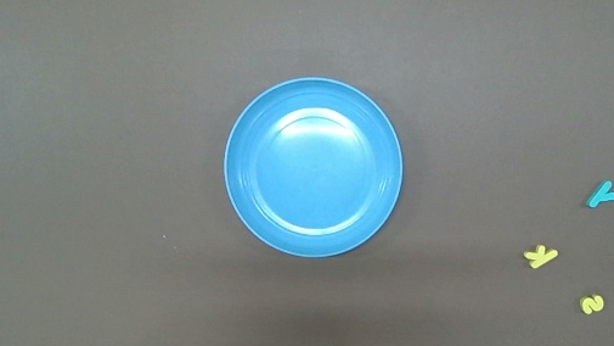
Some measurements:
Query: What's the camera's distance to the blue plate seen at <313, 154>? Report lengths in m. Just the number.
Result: 0.536
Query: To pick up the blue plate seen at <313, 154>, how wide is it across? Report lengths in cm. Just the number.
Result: 19.6
